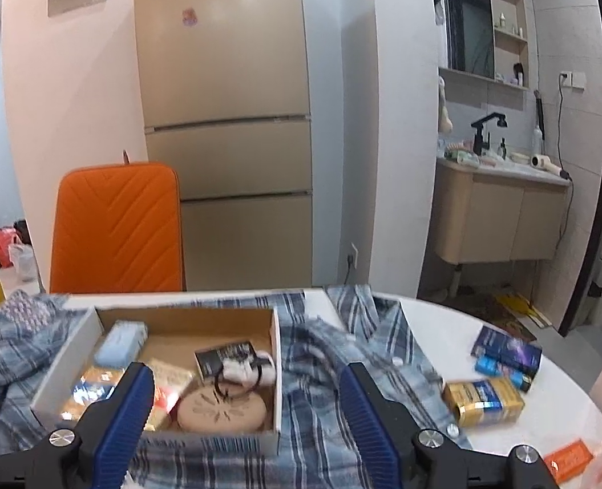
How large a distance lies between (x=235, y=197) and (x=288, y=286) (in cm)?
37.3

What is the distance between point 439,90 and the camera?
1146 millimetres

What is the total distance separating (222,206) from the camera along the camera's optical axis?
43.17 inches

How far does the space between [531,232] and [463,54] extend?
894 mm

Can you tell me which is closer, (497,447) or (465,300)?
(497,447)

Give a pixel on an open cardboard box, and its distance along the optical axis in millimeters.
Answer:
(65, 377), 297 millimeters

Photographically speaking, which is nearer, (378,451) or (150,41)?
(378,451)

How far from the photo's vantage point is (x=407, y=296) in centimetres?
143.0

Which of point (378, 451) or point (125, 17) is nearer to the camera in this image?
point (378, 451)

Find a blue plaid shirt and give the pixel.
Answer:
(322, 468)

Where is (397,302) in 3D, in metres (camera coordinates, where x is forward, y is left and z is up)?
(0.457, -0.131, -0.075)

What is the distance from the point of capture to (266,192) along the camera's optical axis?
110.2cm

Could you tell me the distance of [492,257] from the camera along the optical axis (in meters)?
1.418

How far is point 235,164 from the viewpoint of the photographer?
3.457 ft

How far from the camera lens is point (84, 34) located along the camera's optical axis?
117.9 cm

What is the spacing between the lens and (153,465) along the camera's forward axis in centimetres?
23.7

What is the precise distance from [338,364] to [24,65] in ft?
6.207

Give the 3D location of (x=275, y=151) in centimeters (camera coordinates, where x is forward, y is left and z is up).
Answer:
(105.8, 7.2, 28.8)

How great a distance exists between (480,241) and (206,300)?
1.268 metres
